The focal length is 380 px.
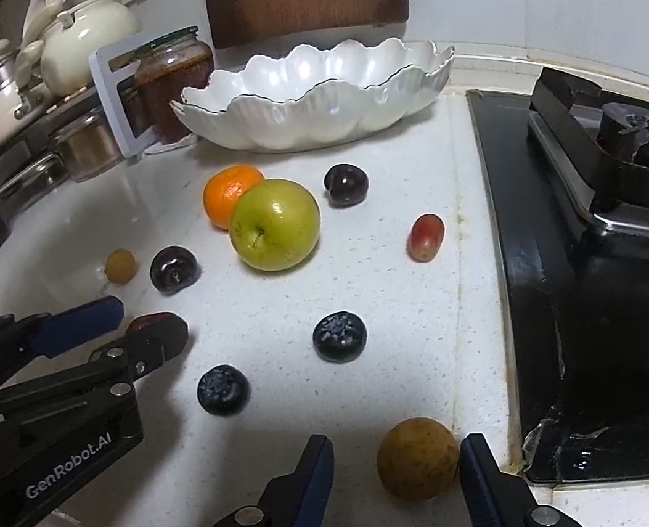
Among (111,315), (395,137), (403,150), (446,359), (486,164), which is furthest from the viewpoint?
(395,137)

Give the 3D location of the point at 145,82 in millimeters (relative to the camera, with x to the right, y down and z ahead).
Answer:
(-226, -230, 393)

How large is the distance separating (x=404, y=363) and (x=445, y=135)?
0.811ft

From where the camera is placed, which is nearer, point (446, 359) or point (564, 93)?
point (446, 359)

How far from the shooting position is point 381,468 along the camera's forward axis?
0.341 ft

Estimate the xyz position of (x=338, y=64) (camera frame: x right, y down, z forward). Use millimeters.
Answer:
(7, -269, 463)

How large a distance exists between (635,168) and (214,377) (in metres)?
0.238

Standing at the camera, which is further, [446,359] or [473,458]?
[446,359]

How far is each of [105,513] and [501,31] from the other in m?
0.598

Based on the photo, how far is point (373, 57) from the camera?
1.462 feet

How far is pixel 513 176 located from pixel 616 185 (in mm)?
85

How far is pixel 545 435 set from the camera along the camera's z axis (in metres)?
0.104

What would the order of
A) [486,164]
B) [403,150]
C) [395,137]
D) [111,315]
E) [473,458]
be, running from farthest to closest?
[395,137], [403,150], [486,164], [111,315], [473,458]

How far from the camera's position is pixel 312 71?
18.40 inches

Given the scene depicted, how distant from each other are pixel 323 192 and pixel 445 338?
5.94 inches

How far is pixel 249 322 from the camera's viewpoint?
0.186 meters

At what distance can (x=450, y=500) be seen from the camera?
0.103 meters

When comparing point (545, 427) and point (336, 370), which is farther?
point (336, 370)

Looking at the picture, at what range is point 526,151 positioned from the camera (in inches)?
10.86

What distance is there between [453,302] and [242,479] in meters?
0.121

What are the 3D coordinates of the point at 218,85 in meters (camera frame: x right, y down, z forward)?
(-0.137, -0.222, 0.422)

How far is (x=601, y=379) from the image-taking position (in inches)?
4.53

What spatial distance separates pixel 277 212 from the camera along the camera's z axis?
184 mm
